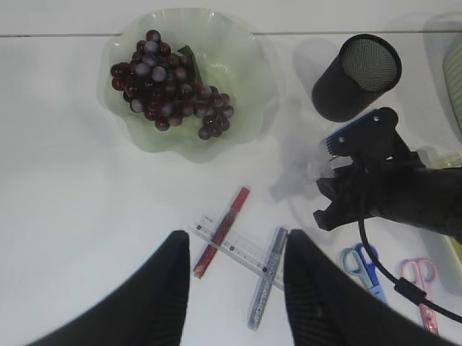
Check: the red glue seen at <223, 230> lies to the left of the end effector? Write 1 for yes and 0 for no.

1

Estimate how much forward motion is left before the fingertips draw even with the red glue seen at <223, 230>. Give it in cm.

30.1

If I'm the end effector, what's the offset to the silver glue seen at <264, 284> from my fingertips in cm?

right by 3.9; down by 23.9; forward by 26.9

